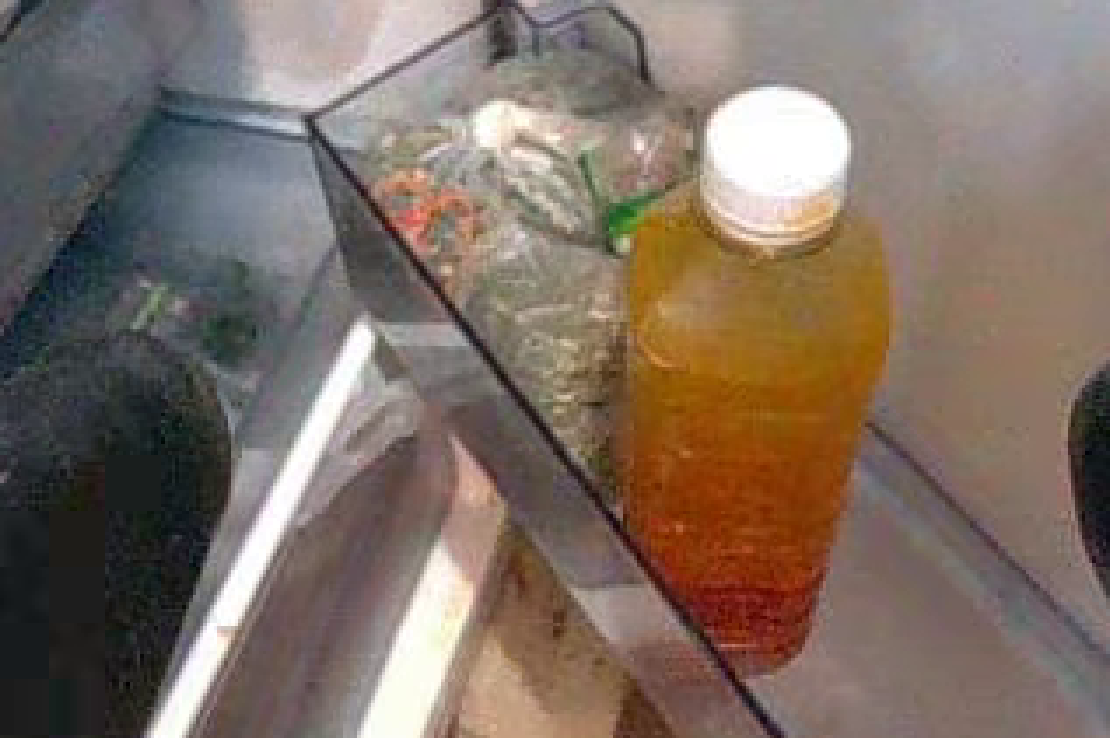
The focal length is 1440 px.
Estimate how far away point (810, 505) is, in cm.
36.6
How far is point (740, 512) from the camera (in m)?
0.37
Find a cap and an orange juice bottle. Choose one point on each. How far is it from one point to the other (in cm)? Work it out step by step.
Cap: at (775, 141), depth ≈ 28.7 cm
Orange juice bottle: at (758, 274), depth ≈ 30.6 cm
Gap in the image plane ≈ 2.6 cm
Depth gap = 30.6 - 28.7 = 1.9 cm
Total distance = sqrt(gap in the image plane^2 + depth gap^2) = sqrt(2.6^2 + 1.9^2) = 3.2 cm
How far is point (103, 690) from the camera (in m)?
0.08
